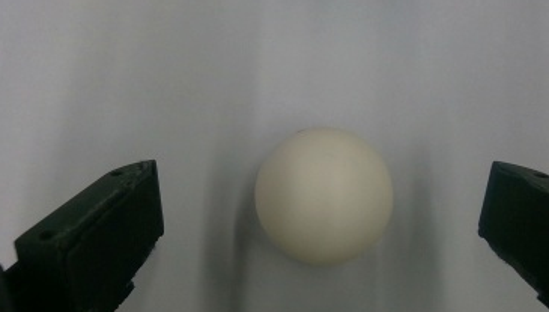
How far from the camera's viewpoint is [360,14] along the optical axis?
133mm

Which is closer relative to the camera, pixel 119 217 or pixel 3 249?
pixel 119 217

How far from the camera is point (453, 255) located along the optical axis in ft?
0.379

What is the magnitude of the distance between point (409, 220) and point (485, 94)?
58 millimetres

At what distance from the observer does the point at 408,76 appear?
0.127m

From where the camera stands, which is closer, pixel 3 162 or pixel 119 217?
pixel 119 217

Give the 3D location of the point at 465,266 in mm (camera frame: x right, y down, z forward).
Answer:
(69, 40, 115)

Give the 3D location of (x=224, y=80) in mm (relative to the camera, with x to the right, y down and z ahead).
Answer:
(-20, -31, 135)

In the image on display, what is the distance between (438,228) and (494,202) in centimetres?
4.0

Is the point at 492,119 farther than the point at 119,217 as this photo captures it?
Yes

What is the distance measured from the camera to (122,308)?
0.411ft

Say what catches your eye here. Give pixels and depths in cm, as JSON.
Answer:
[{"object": "ball", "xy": [322, 195], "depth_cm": 8.6}]

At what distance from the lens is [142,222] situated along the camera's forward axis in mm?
77

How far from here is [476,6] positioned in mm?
127

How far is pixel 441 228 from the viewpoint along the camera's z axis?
117mm

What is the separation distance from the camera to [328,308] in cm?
11.8

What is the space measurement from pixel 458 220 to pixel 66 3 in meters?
0.187

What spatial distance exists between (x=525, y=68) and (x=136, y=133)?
15.7cm
